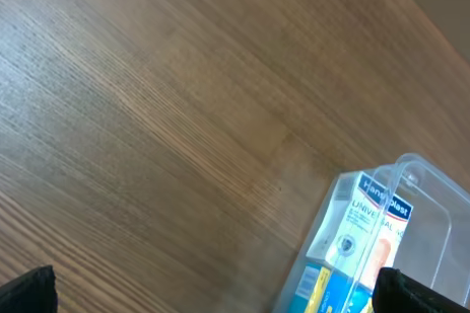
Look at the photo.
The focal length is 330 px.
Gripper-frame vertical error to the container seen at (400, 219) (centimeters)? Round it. down: 13
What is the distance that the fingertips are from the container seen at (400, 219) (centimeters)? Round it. 33
